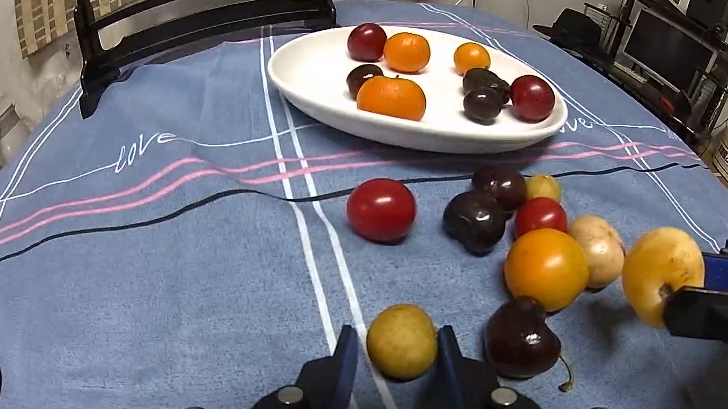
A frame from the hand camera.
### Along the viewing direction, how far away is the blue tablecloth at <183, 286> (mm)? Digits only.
131

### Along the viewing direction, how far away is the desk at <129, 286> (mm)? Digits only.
124

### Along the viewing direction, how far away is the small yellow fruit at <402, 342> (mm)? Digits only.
109

